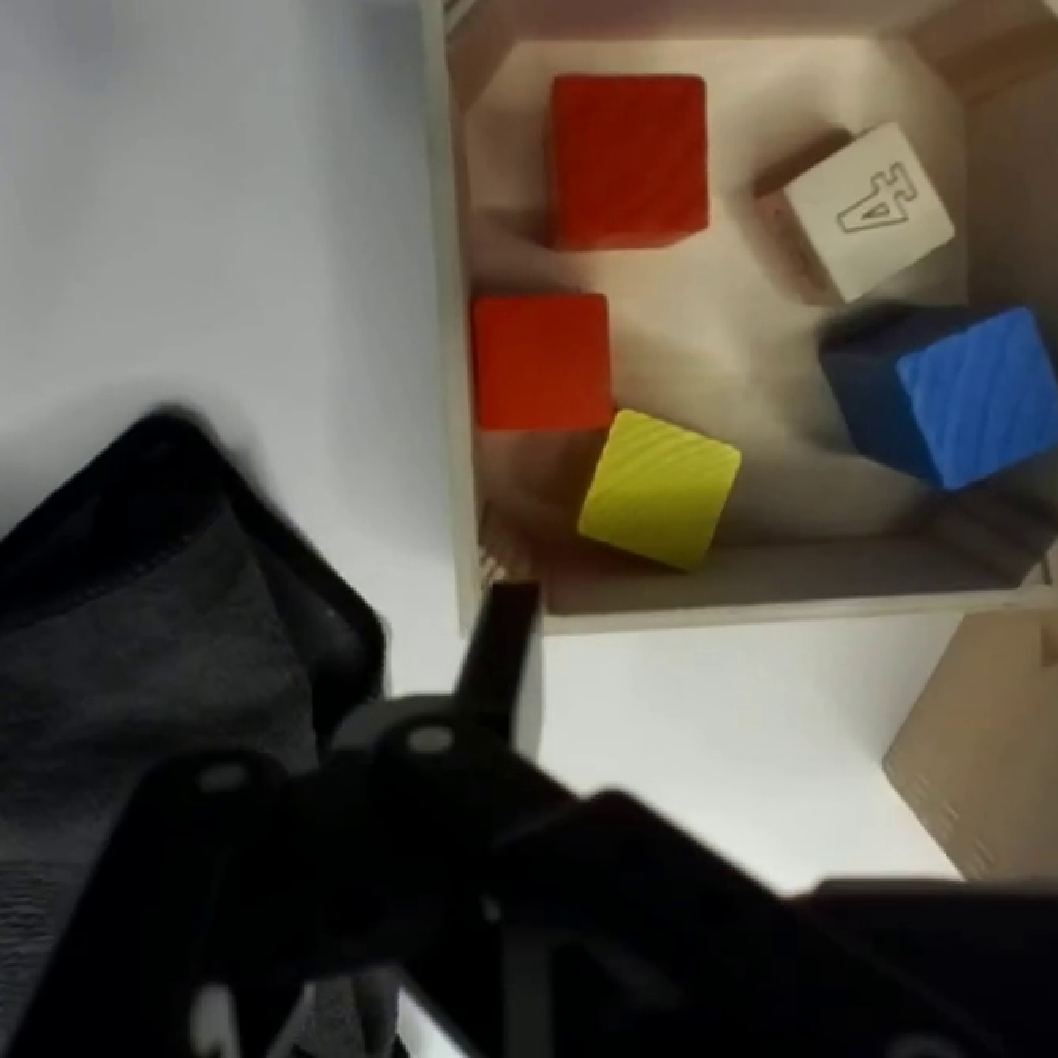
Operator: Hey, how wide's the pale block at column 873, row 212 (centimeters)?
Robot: 3.1 centimeters
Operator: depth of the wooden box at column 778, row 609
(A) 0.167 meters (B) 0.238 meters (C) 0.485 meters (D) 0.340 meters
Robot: B
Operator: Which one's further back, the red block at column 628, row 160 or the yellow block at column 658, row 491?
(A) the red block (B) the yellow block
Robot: B
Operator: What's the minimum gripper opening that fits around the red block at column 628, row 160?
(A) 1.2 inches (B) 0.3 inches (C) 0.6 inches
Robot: A
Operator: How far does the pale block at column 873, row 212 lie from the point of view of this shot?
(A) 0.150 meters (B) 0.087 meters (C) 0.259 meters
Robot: C
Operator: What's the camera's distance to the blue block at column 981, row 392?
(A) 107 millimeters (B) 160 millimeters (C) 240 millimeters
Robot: C
